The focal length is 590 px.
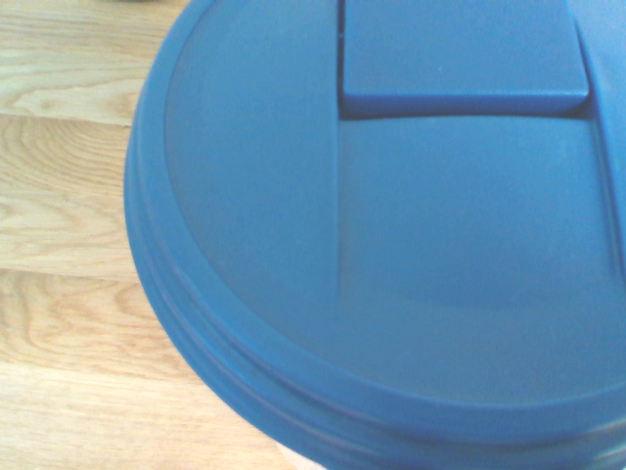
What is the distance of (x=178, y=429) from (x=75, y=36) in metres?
0.29

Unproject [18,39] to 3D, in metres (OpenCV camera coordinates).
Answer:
(-0.217, -0.139, 0.438)

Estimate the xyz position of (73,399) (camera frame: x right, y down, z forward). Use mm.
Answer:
(-131, 93, 327)

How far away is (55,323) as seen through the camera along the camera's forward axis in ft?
1.13

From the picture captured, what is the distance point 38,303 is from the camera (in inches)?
13.83

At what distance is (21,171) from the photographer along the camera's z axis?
390 mm

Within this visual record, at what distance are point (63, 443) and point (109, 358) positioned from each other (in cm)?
4.8

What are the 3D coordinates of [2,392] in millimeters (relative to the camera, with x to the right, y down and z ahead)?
(-172, 90, 329)

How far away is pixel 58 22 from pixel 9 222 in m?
0.17

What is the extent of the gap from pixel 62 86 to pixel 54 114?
0.076ft

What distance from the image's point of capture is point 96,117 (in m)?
0.41

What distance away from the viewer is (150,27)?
439 millimetres

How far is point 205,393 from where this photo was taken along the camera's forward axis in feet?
1.07

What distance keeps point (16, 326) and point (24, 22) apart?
0.778 feet

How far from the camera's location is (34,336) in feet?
1.12

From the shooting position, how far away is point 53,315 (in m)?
0.35

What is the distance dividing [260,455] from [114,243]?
0.506 feet

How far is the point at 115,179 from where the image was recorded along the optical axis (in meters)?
0.39
